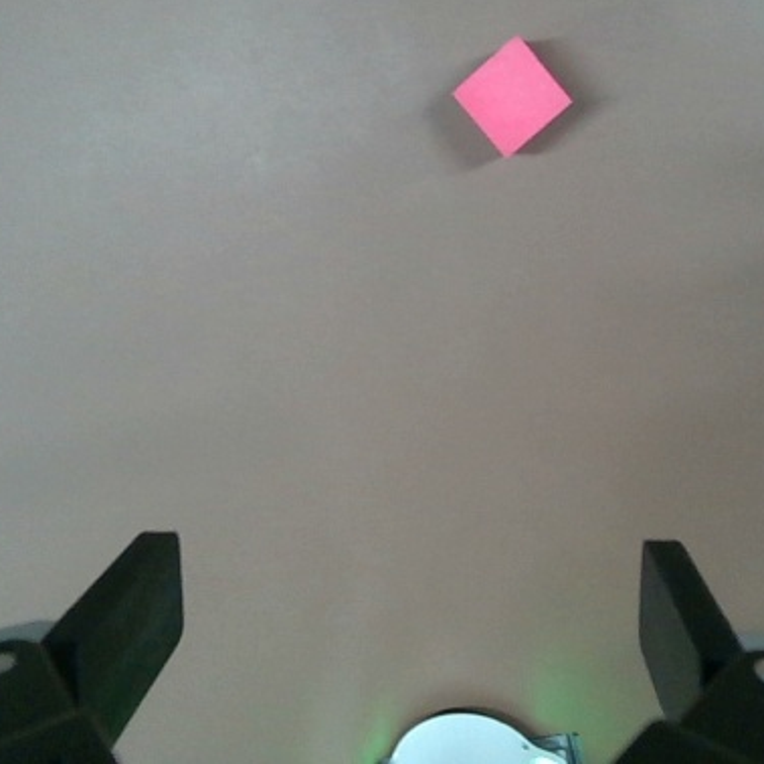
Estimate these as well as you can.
the pink cube near x=510, y=96 ahead of fingertips along the approach axis	39 centimeters.
jaw alignment to the pink cube near x=510, y=96	Right by 4 centimeters / up by 16 centimeters.
